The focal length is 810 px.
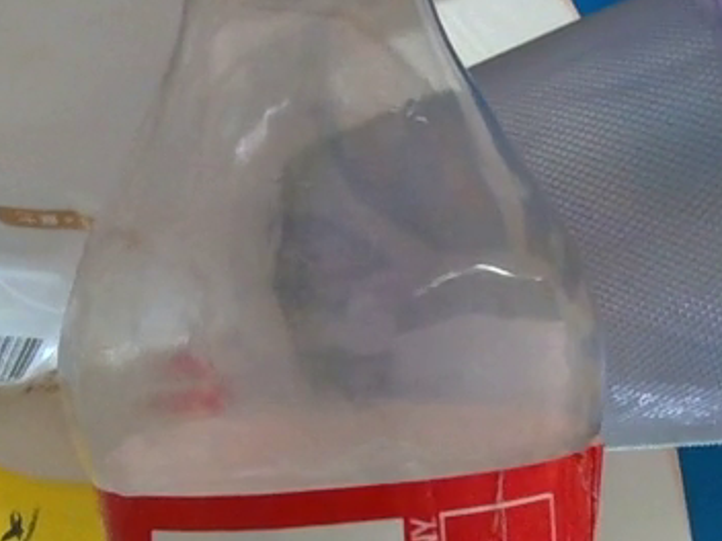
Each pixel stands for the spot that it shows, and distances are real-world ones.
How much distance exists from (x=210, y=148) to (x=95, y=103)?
286mm

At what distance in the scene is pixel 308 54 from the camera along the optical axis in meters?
0.082

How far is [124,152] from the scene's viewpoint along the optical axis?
34.9 cm

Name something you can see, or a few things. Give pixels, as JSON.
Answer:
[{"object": "clear cola bottle", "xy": [337, 316]}]

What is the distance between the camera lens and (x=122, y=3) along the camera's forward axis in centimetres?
37.2

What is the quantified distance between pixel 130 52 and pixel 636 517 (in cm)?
57.6

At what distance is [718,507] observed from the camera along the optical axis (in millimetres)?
672

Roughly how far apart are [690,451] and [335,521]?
708mm

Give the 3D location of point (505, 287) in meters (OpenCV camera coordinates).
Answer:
(0.013, 0.002, 0.072)

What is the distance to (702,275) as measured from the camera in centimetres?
31.4

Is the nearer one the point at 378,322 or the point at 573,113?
the point at 378,322

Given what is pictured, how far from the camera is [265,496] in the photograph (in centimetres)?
6.1

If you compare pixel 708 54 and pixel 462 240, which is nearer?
pixel 462 240

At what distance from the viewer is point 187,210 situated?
7.5cm

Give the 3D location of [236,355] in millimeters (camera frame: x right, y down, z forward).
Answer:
(-10, 7, 67)

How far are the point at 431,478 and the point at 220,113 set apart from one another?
1.63 inches

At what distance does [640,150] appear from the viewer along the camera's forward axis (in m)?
0.338

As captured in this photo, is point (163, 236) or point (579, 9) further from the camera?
point (579, 9)
